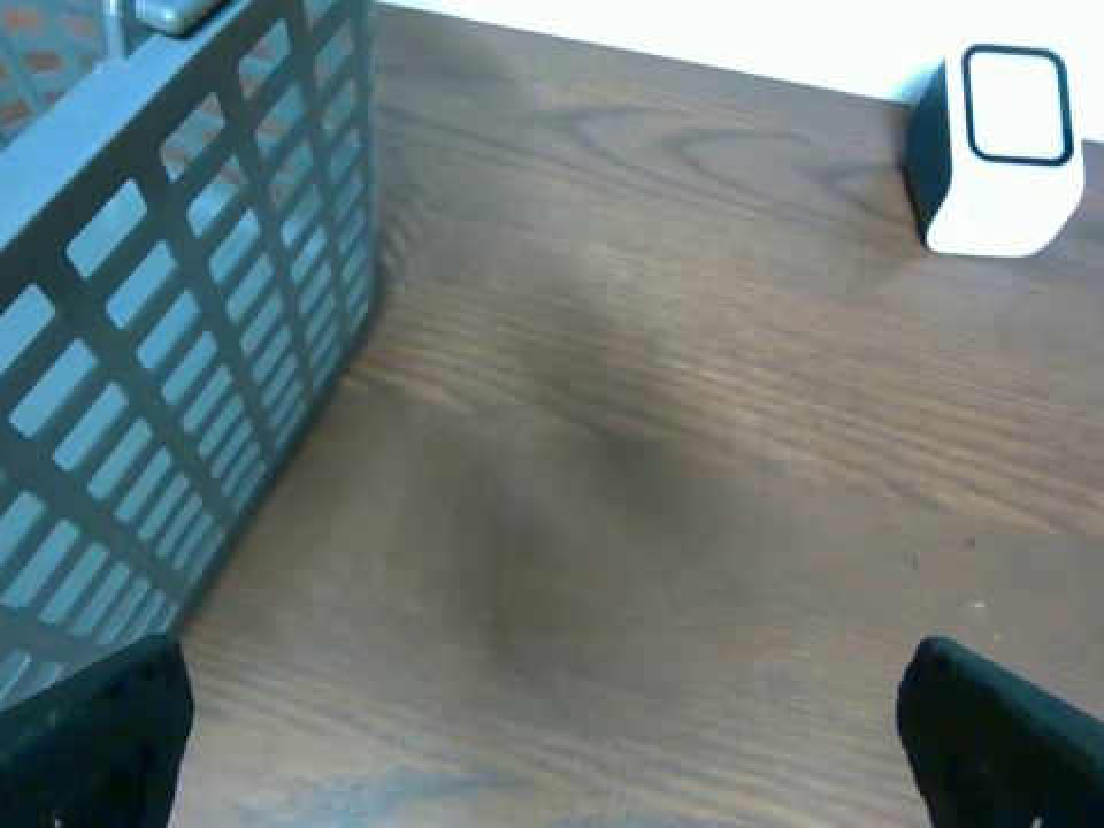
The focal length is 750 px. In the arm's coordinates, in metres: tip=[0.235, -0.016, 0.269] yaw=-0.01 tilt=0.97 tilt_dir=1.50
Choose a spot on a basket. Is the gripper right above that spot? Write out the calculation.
Basket: pixel (90, 348)
Going straight down, the gripper lands at: (479, 787)
Offset right in the image ≈ -0.110 m
Offset up in the image ≈ 0.091 m
Image right, in the arm's axes = (cos(yaw), sin(yaw)) = (cos(-0.01), sin(-0.01)) = (1.000, -0.010)
Image up, in the arm's axes = (-sin(yaw), cos(yaw)) = (0.010, 1.000)
Move = offset right × image right + offset up × image up = -0.110 × (1.000, -0.010) + 0.091 × (0.010, 1.000) = (-0.109, 0.092) m
Target = tip + move = (0.235, -0.016) + (-0.109, 0.092) = (0.126, 0.076) m
Length of the move = √((-0.109)² + 0.092²) = 0.143 m
Lined up (within 0.02 m)? 0.143 ≥ 0.02, so no
